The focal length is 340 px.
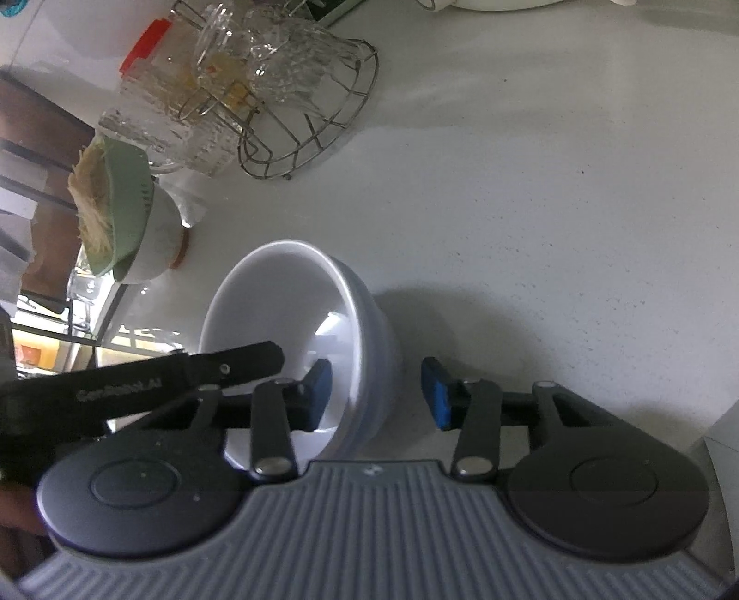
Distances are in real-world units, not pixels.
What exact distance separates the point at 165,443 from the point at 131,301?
46.4 cm

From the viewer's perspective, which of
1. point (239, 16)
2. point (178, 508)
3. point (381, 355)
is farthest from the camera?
point (239, 16)

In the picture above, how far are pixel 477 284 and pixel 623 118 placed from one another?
0.433ft

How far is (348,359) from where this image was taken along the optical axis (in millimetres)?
165

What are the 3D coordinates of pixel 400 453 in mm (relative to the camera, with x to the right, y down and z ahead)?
(13, 88, 163)

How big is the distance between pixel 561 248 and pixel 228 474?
0.525 feet

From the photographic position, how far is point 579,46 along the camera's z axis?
15.7cm

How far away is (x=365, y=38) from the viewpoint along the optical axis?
0.27 meters

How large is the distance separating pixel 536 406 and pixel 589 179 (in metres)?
0.13

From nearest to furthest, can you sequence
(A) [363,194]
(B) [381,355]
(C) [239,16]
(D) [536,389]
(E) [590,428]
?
1. (E) [590,428]
2. (D) [536,389]
3. (B) [381,355]
4. (C) [239,16]
5. (A) [363,194]

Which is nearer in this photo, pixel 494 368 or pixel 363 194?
pixel 494 368

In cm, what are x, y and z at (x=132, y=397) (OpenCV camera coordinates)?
(-9.2, 4.2, 10.0)

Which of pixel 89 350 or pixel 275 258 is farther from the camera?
pixel 89 350

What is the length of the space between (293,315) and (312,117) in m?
0.18

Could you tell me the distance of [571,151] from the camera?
15.2 cm

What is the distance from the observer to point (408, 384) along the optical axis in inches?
6.76

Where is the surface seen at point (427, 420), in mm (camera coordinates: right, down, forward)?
(26, 68, 162)

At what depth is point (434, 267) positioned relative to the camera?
0.590 feet

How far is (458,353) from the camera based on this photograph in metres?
0.16

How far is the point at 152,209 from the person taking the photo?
0.27 m

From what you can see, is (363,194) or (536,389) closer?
(536,389)

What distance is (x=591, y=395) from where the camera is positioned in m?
0.12

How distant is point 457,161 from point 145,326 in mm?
396
